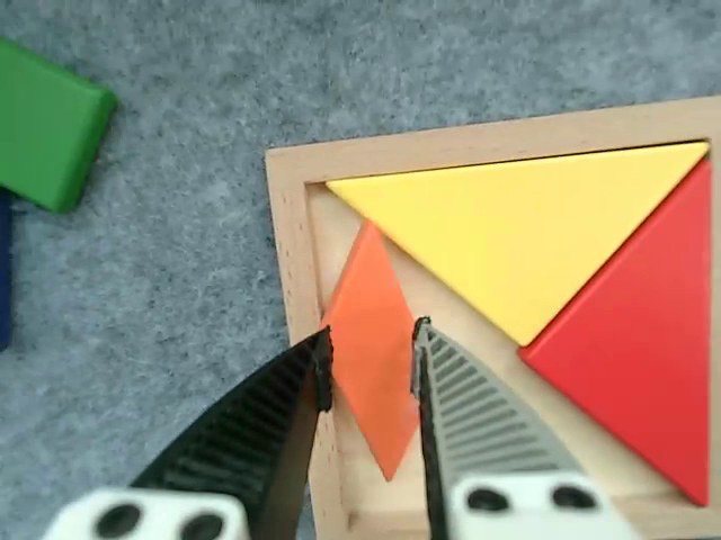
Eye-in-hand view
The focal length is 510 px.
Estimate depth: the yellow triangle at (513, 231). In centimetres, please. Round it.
Maybe 13 cm.
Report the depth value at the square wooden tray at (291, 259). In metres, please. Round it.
Estimated at 0.14 m.
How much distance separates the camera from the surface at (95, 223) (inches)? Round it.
The surface at (95, 223) sits about 6 in away.
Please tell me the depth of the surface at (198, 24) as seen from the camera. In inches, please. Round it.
The depth is 5 in.
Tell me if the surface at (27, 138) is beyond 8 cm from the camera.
yes
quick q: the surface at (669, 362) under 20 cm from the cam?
yes
